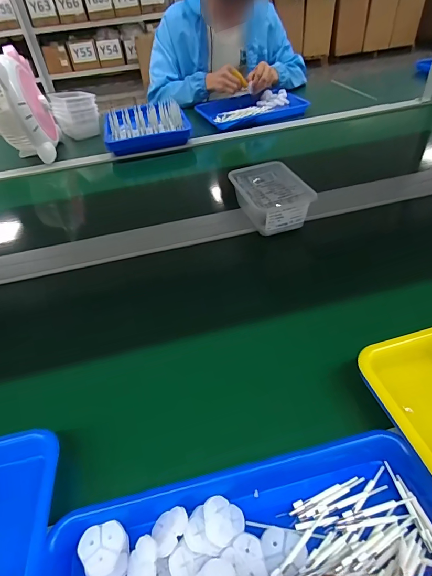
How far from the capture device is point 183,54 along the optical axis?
1311 mm

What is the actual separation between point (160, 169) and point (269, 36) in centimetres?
76.5

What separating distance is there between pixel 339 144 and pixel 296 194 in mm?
1183

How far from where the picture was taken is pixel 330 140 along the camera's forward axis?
1622mm

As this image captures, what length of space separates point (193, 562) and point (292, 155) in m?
1.818

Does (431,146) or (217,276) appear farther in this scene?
(431,146)

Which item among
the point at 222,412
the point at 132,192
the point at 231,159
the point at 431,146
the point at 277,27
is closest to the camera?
the point at 222,412

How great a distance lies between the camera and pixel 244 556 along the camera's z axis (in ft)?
0.894

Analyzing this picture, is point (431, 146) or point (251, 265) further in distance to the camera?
point (431, 146)

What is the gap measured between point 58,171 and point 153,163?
0.919 ft

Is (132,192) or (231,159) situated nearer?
(132,192)

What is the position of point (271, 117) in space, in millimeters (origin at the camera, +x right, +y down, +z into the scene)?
(179, -553, 1115)

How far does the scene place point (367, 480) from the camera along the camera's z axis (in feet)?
1.036

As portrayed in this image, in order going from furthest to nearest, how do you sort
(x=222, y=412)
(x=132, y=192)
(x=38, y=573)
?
(x=132, y=192), (x=222, y=412), (x=38, y=573)

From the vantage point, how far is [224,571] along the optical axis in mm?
261

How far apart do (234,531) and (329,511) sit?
0.084 meters

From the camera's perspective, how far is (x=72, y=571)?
0.282m

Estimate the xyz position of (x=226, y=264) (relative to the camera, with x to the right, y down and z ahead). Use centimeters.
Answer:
(2.3, -5.0, 74.2)

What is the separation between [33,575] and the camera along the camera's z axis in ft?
0.869

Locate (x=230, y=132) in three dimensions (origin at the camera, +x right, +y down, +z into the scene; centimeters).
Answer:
(4.7, -48.8, 108.4)

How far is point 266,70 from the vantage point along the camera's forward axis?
119.1 centimetres

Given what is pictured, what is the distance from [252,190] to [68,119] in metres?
0.780

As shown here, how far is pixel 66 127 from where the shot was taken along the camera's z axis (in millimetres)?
1133
